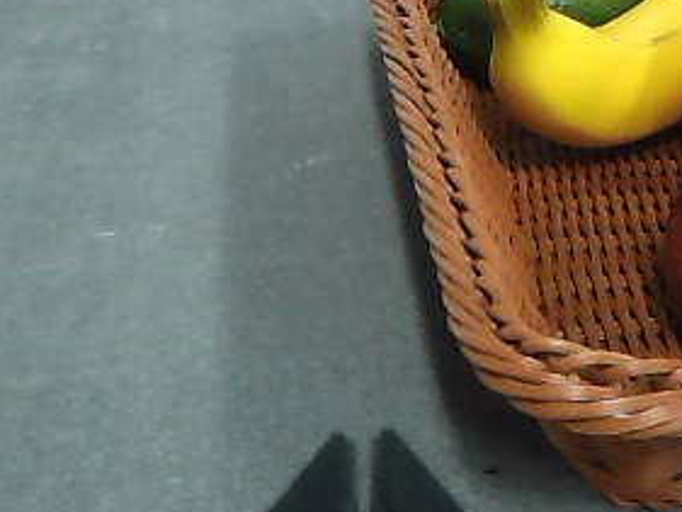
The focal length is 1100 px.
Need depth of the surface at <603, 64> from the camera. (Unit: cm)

34.0 cm.

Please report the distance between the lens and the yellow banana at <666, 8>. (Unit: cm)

37.2 cm.

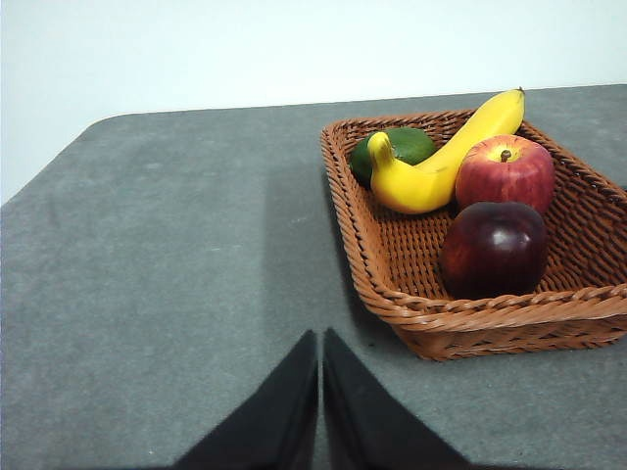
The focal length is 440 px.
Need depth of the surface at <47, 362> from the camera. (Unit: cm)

27.3 cm.

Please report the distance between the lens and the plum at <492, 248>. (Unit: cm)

25.7 cm.

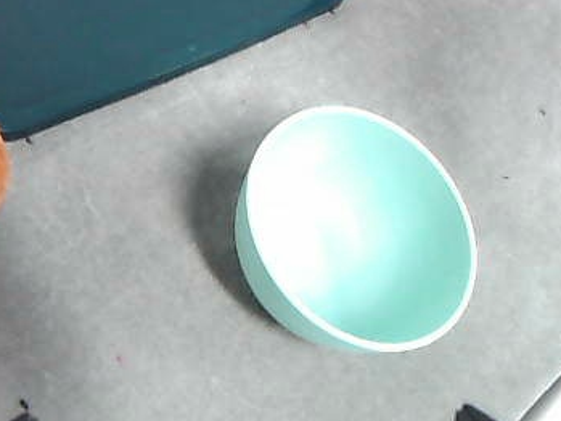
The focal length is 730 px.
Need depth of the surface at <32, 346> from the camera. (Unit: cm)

29.9 cm.

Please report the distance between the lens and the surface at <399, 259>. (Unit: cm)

38.0 cm.

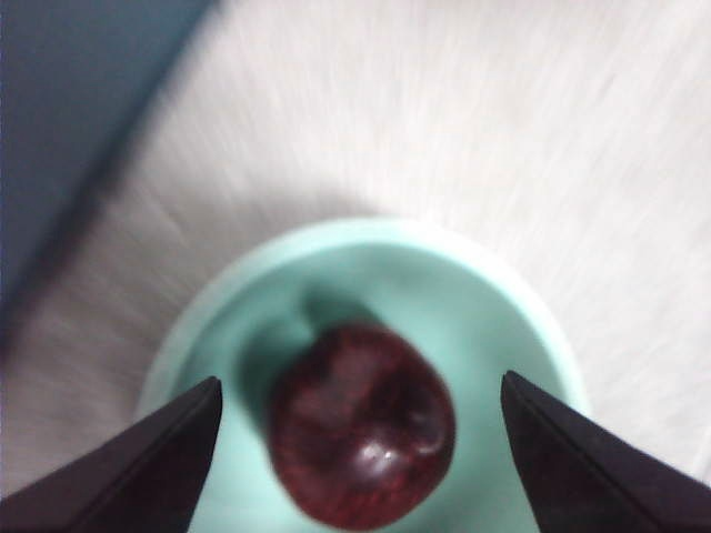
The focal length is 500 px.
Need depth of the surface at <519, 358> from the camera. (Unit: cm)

15.4 cm.

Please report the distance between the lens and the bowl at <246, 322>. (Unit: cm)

17.5 cm.

